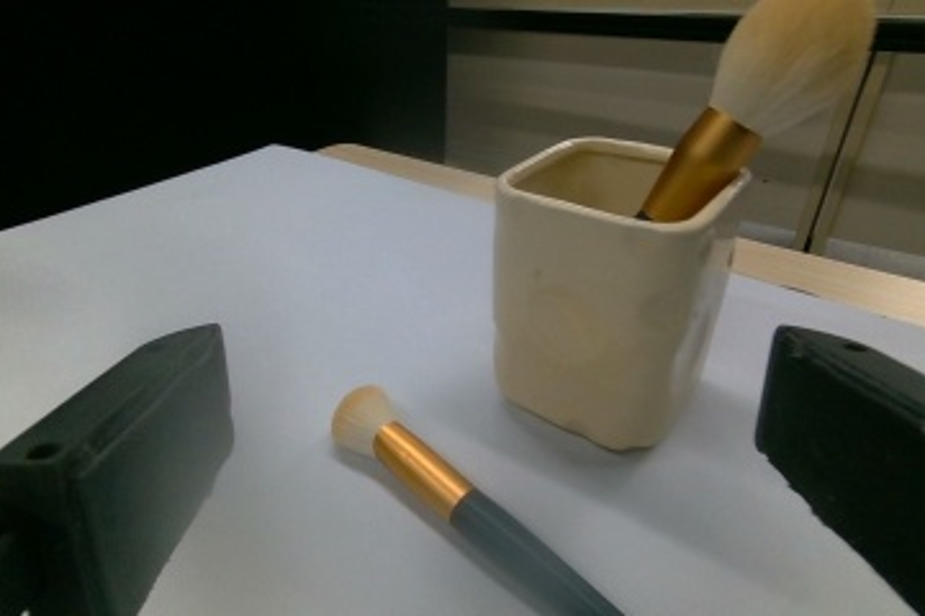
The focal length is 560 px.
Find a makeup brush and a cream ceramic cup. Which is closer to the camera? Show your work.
Makeup brush: at (371, 432), depth: about 22.9 cm
Cream ceramic cup: at (610, 278), depth: about 19.3 cm
Comparison: 19.3 < 22.9
Answer: cream ceramic cup
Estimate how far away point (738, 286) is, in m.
0.346
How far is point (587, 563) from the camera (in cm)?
19.7
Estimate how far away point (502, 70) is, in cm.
161.7
